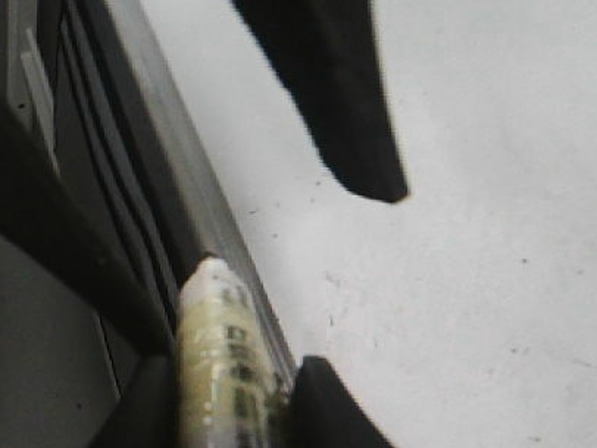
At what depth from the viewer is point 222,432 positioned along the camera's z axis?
8.8cm

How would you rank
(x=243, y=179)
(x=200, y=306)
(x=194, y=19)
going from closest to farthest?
1. (x=200, y=306)
2. (x=243, y=179)
3. (x=194, y=19)

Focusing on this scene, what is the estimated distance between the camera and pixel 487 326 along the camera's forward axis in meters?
0.265

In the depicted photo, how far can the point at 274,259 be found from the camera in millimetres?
307

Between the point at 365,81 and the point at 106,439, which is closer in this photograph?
the point at 106,439

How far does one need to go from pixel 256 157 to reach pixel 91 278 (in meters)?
0.209

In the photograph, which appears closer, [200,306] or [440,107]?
[200,306]

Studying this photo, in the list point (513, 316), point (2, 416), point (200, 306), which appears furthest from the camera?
point (2, 416)

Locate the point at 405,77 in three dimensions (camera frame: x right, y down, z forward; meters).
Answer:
(0.045, -0.062, 0.310)

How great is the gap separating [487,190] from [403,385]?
0.262ft

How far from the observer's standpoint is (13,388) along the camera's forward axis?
3.792 feet

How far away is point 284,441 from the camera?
3.46 inches

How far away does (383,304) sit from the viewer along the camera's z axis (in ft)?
0.924

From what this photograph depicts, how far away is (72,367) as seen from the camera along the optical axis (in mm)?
1190

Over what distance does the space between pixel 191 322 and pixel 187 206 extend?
21.3 centimetres

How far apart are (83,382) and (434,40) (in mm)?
1026

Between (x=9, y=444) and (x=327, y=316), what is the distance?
3.252ft

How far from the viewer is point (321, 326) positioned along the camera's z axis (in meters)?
0.289

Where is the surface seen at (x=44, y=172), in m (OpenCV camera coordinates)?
(-0.041, -0.008, 0.113)

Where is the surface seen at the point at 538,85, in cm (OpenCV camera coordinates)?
(9.2, -5.3, 28.6)

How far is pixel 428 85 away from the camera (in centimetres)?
30.4

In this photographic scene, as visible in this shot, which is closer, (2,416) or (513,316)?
(513,316)

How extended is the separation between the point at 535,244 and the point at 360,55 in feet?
0.528
